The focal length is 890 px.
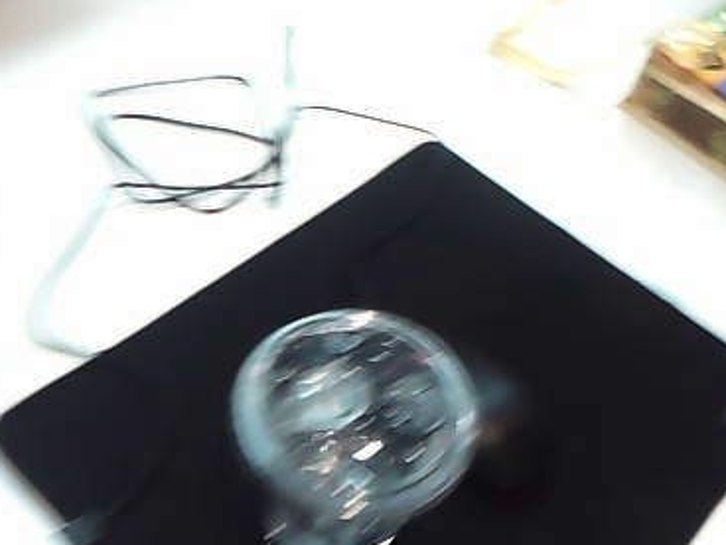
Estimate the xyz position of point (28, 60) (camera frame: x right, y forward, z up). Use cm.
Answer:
(-23.1, 62.0, 14.7)

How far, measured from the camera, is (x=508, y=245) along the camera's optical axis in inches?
22.61

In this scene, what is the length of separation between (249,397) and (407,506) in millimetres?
73

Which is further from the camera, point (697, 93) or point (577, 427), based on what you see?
point (697, 93)

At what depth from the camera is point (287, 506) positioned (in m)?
0.34

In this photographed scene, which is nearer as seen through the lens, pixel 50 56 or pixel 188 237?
pixel 188 237

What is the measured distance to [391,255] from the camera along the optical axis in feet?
1.81

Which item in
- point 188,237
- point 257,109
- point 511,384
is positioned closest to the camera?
point 511,384

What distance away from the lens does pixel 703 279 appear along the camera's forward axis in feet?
1.92

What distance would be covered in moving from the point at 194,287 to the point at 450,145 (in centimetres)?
22.0

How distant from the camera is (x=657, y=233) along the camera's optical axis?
1.995ft

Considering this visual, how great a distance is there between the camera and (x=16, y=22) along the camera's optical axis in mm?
643

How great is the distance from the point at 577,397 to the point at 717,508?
91 mm

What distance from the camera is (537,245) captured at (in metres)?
0.58

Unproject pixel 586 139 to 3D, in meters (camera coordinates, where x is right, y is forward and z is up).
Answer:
(0.164, 0.661, 0.098)

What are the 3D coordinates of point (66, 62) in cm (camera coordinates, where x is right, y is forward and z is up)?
(-20.7, 62.5, 14.7)

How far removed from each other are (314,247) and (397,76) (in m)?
0.19

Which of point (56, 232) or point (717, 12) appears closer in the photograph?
point (56, 232)

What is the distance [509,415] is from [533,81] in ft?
1.06

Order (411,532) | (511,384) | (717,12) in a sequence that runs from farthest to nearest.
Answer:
(717,12), (511,384), (411,532)

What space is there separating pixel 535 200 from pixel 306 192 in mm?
156

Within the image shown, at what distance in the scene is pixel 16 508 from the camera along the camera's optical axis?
41.5cm

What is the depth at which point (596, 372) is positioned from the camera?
0.52m
